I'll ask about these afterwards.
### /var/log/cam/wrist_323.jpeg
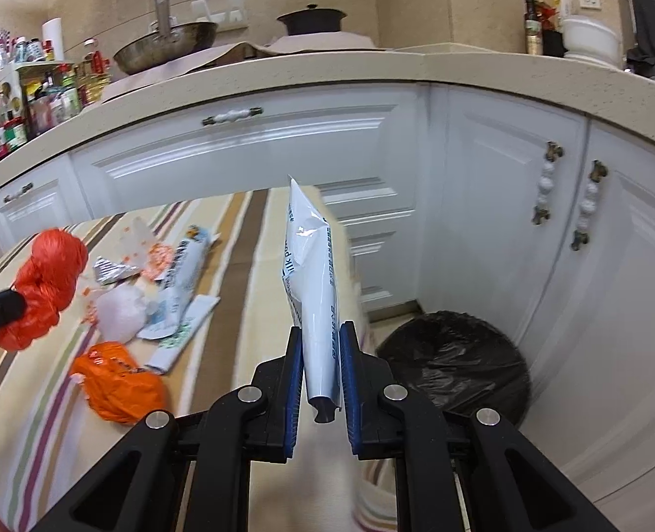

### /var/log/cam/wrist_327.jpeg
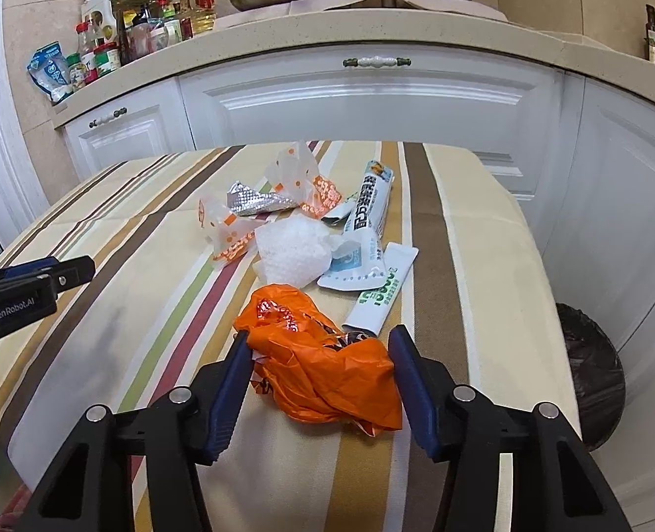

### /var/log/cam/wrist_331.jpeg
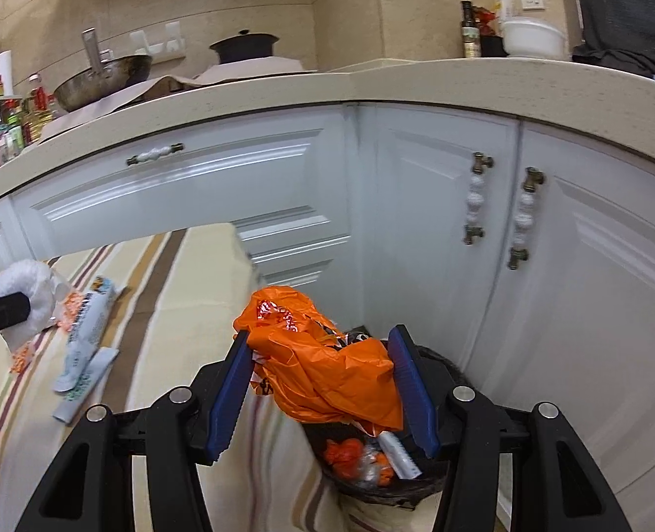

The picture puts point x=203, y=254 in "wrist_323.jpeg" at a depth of 0.29 meters.
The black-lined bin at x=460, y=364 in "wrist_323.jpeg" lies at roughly 0.49 meters from the camera.
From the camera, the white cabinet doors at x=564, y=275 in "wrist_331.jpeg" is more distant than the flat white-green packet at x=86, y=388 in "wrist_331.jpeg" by 0.08 meters.
